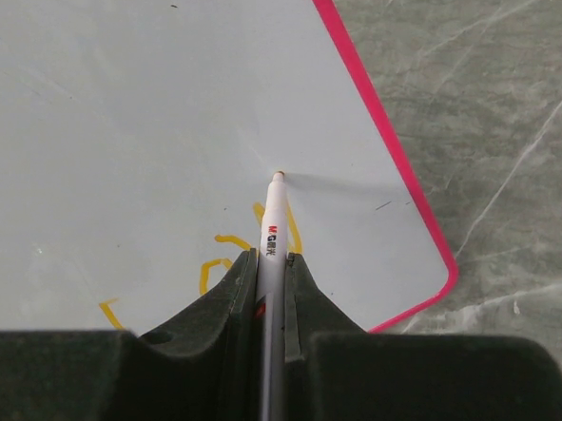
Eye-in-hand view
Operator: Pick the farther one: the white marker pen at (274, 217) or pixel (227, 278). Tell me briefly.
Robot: The white marker pen at (274, 217), by depth.
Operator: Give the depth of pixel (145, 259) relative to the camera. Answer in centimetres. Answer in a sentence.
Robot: It's about 21.7 cm away.
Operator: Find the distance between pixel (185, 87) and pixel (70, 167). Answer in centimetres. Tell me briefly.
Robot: Straight line: 6.5 cm.
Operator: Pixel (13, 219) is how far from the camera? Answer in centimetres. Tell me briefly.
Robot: Roughly 19.2 cm from the viewpoint.
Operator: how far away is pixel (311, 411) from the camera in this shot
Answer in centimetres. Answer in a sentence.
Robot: It's roughly 3.0 cm from the lens.
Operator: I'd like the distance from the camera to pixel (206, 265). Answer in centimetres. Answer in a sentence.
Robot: Pixel (206, 265) sits about 22.3 cm away.
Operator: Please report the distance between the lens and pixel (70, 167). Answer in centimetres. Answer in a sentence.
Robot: It's roughly 17.9 cm from the lens.
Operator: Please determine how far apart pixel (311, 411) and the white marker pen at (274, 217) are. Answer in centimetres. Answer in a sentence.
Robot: I'd say 12.7 cm.
